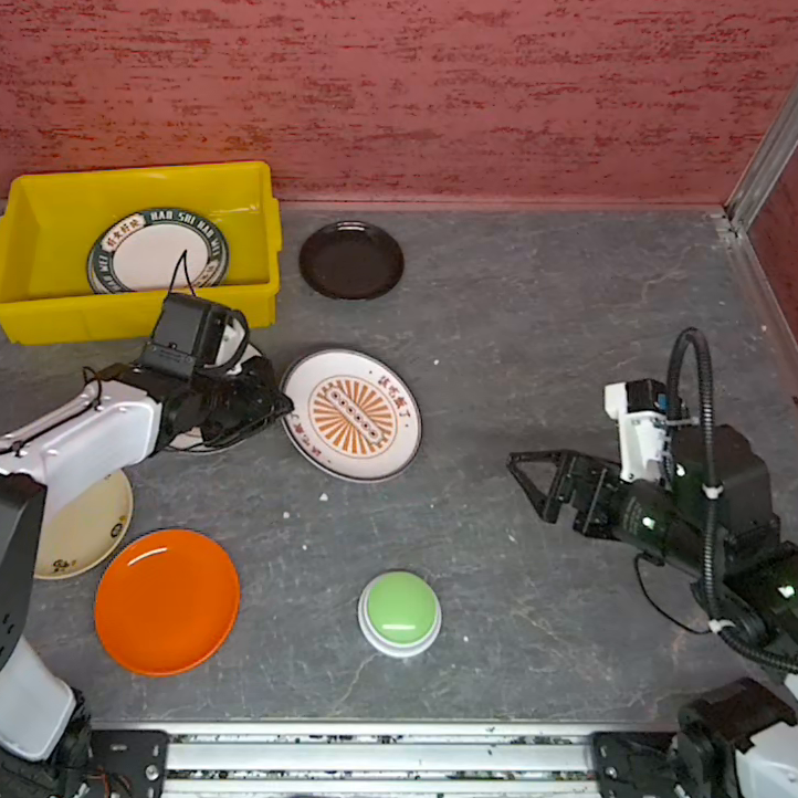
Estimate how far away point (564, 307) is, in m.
1.133
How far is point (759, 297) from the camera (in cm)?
120.8
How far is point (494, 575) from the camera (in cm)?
88.3
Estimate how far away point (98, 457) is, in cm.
59.4
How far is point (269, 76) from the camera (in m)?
1.096
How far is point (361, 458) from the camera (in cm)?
92.9
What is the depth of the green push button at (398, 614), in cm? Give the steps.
Opposite edges: (355, 614), (442, 614)
Physical size ≈ 9.1 cm
Apparent size = 442 - 355 = 87 px
Focal length ≈ 800 px
Distance = focal length × physical size / apparent size = 800 × 9.1 / 87 = 83.7 cm
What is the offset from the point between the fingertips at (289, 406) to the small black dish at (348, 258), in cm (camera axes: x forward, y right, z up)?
24.1, 7.6, 17.9
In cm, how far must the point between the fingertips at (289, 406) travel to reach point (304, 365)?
6.0
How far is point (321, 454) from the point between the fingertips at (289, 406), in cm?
6.7
